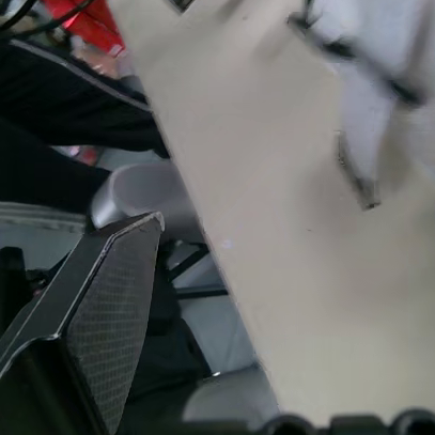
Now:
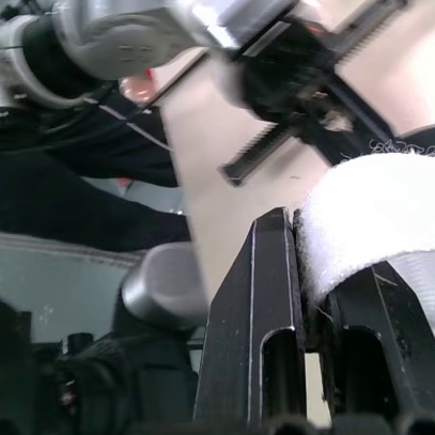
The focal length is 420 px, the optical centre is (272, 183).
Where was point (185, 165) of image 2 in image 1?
[134, 48]
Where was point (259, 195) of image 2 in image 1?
[210, 46]
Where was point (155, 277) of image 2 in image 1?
[123, 194]
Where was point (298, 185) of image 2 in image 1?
[248, 22]
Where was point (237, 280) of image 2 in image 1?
on the gripper
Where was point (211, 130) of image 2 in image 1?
[156, 8]
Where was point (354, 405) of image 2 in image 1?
on the gripper
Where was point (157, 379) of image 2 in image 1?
hidden
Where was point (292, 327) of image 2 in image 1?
on the gripper
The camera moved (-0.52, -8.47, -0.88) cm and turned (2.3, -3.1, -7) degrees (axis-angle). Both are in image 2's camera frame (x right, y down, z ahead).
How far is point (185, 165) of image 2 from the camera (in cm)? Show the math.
Match in image 1: (134, 48)
Lens distortion: small
Without the rotation = (134, 48) rotated by (-2.3, 3.1, 7) degrees = (176, 54)
Disparity in y = 54 − 165 = -111 px
Pixels from centre = 54 − 183 = -129 px
Depth = (focal length × move down − pixels from centre × move ahead) / disparity = (420 × (-8.47) − (-129) × (-0.88)) / (-111) = (-3557.4 − 113.52) / (-111) = -3670.92 / (-111) = 33.1 cm
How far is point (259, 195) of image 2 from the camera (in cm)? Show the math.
Match in image 1: (210, 46)
Lens distortion: small
Without the rotation = (210, 46) rotated by (-2.3, 3.1, 7) degrees = (249, 60)
Disparity in y = 60 − 195 = -135 px
Pixels from centre = 60 − 183 = -123 px
Depth = (focal length × move down − pixels from centre × move ahead) / disparity = (420 × (-8.47) − (-123) × (-0.88)) / (-135) = (-3557.4 − 108.24) / (-135) = -3665.64 / (-135) = 27.2 cm
